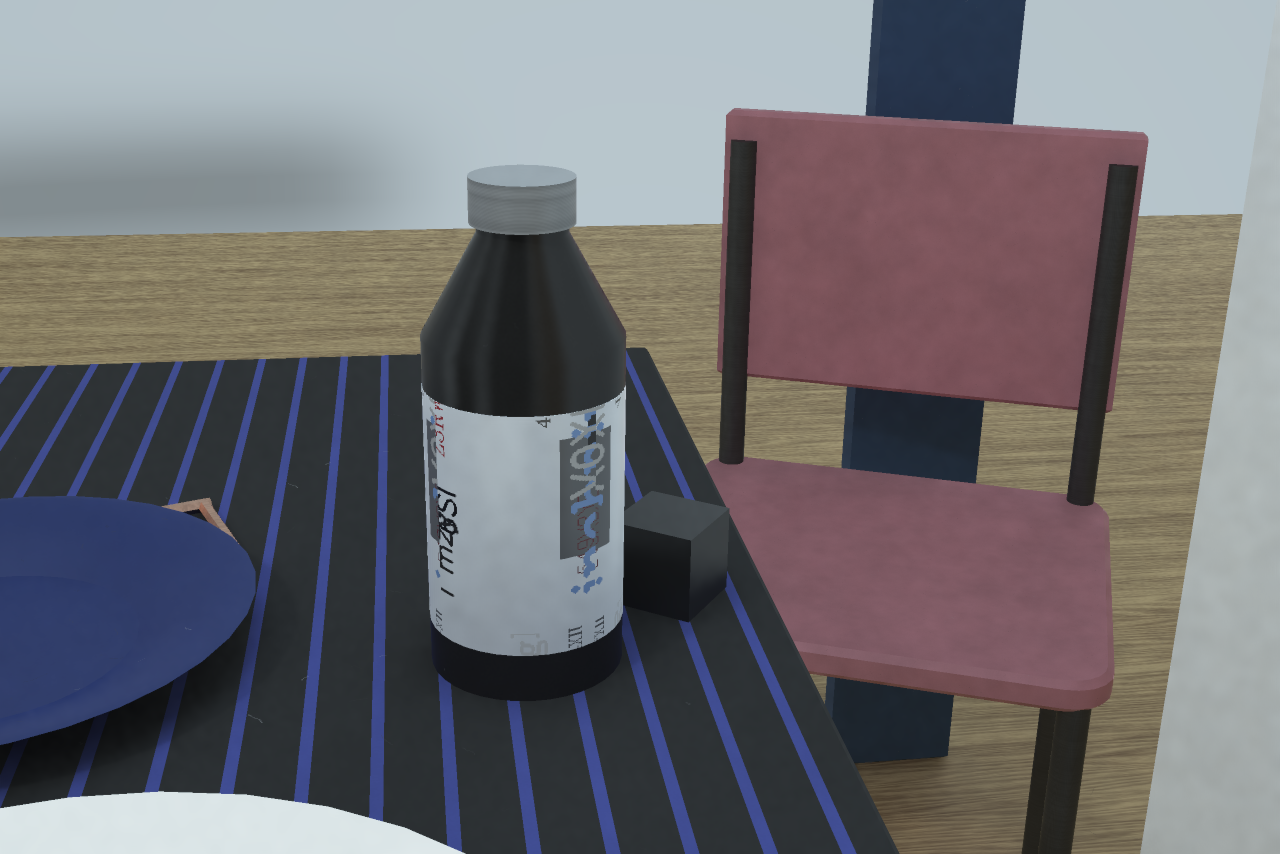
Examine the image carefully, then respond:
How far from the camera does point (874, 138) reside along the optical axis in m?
1.545

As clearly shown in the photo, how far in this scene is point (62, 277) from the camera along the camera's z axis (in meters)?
4.080

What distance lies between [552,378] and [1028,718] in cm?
180.4

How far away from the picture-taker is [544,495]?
419 mm

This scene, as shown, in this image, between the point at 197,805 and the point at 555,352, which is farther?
the point at 555,352

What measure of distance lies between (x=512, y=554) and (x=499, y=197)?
0.324ft

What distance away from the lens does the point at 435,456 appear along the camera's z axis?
427 mm

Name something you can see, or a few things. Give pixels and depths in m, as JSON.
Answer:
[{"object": "block", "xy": [674, 555], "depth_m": 0.482}]

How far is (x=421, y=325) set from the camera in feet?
12.224

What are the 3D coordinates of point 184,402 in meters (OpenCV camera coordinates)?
(-0.201, -0.011, 0.671)

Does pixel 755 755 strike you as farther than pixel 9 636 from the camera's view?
No

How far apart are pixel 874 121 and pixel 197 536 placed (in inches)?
45.61

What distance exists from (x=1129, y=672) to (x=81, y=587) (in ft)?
6.378

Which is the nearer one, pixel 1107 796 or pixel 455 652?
pixel 455 652

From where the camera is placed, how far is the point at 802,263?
1.610m

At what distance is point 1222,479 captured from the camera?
0.823 m

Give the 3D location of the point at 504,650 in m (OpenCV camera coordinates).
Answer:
(-0.039, 0.064, 0.436)

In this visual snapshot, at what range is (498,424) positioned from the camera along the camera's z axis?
411 mm
